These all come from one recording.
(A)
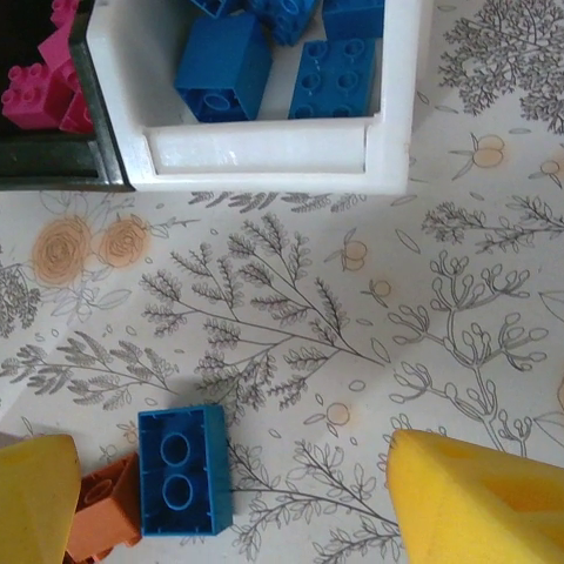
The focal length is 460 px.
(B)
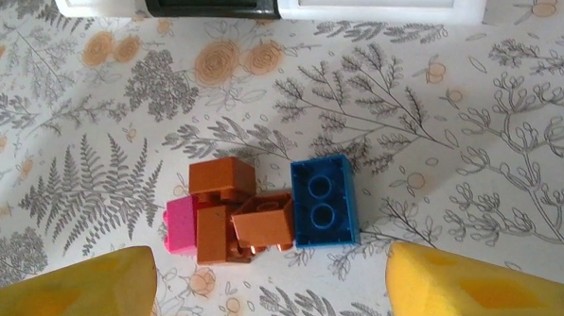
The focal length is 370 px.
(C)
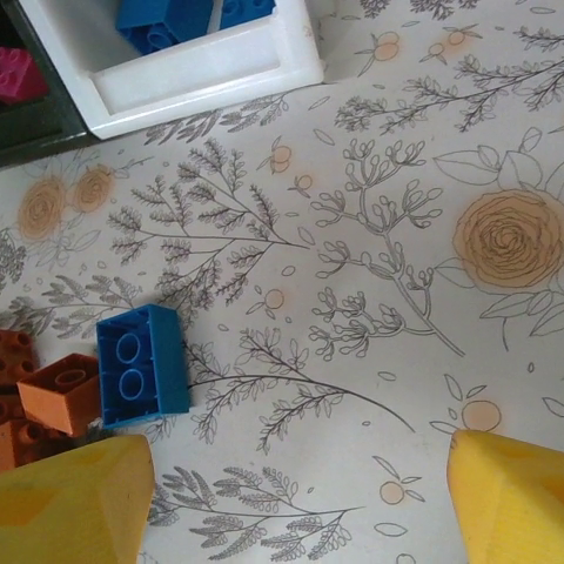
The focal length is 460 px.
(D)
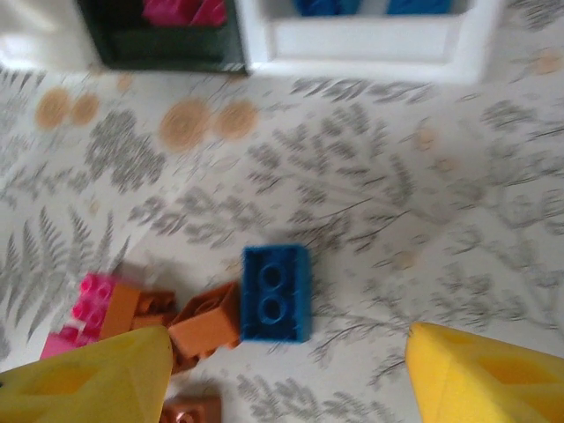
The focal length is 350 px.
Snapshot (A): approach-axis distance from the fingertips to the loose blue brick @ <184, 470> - 65 mm
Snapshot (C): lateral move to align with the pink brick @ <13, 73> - 174 mm left
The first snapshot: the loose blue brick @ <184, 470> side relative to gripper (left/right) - left
